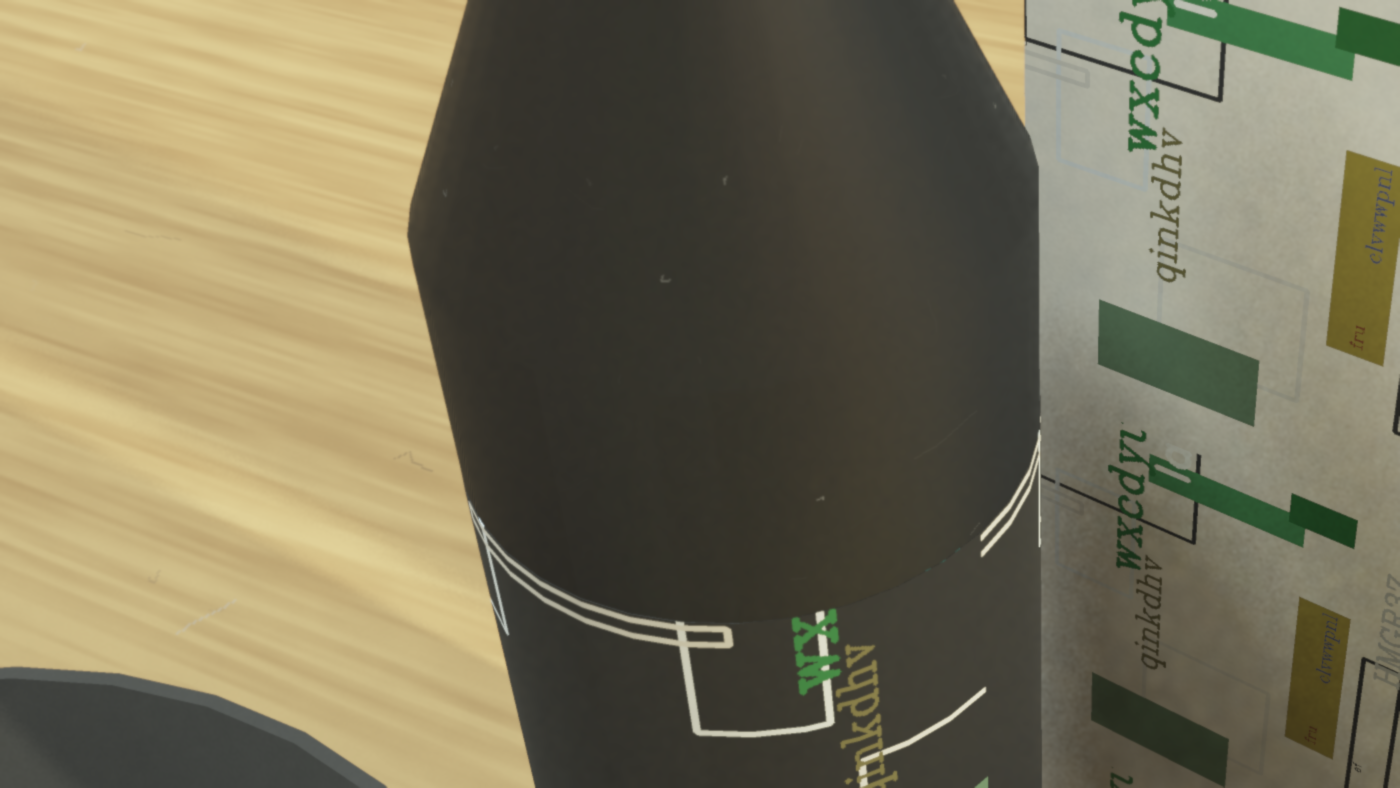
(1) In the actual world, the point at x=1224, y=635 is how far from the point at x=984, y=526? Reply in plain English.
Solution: In the real scene, the point at x=1224, y=635 and the point at x=984, y=526 are separated by 87 mm, point to point.
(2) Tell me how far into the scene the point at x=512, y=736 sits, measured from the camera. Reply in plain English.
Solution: The z-distance from the camera to the point at x=512, y=736 is 447 mm.
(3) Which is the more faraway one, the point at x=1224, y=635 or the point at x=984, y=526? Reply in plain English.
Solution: From the camera's viewpoint, the farther of the point at x=1224, y=635 and the point at x=984, y=526 is the point at x=1224, y=635.
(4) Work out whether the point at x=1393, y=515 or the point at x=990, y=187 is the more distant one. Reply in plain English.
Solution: Of the point at x=1393, y=515 and the point at x=990, y=187, the one sitting further away is the point at x=1393, y=515.
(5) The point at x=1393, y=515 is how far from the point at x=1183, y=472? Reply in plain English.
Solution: Taking depth into account, the point at x=1183, y=472 and the point at x=1393, y=515 are 33 mm apart.
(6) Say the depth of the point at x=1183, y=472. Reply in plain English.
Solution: From the viewpoint of this photo, the point at x=1183, y=472 is 322 mm away.
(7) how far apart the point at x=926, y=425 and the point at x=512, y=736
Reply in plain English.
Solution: The distance of the point at x=926, y=425 from the point at x=512, y=736 is about 220 mm.
